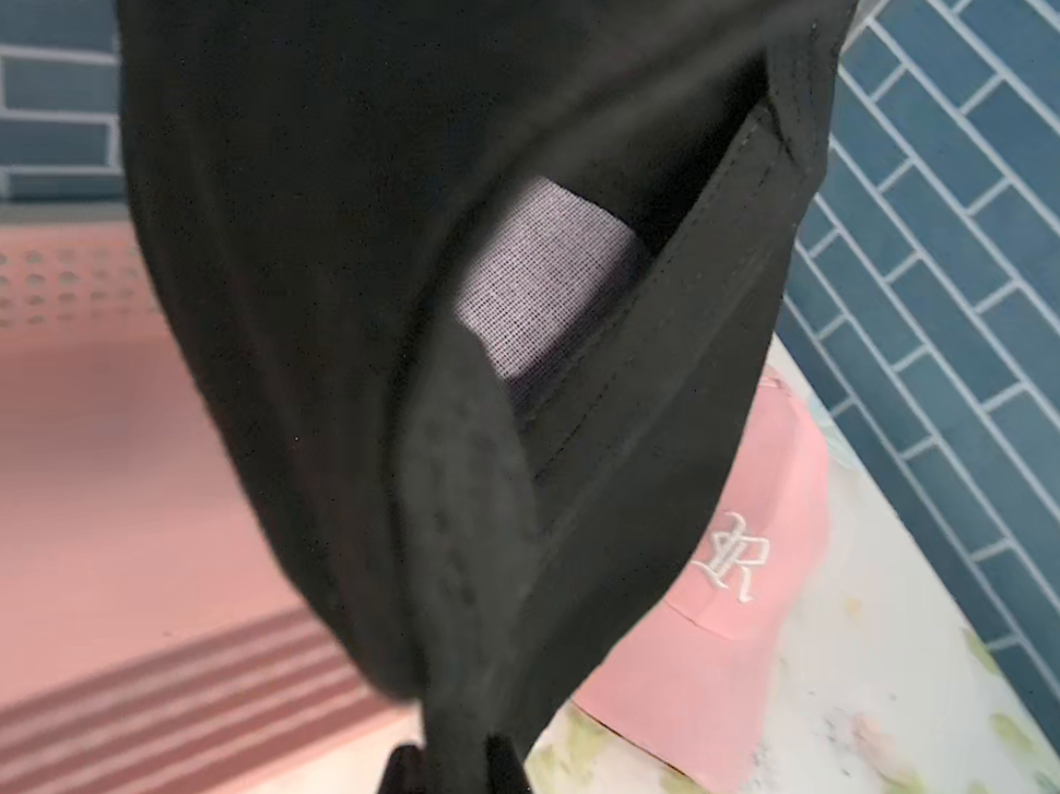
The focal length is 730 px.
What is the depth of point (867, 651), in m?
0.53
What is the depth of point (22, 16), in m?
0.38
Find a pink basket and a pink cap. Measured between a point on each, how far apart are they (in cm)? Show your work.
Pink basket: pixel (30, 654), depth: about 32.5 cm
Pink cap: pixel (678, 690), depth: about 43.3 cm
Gap across the image: about 32.5 cm
Depth gap = 43.3 - 32.5 = 10.8 cm
Total distance = sqrt(gap across the image^2 + depth gap^2) = sqrt(32.5^2 + 10.8^2) = 34.2 cm
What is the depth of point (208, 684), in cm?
34.5
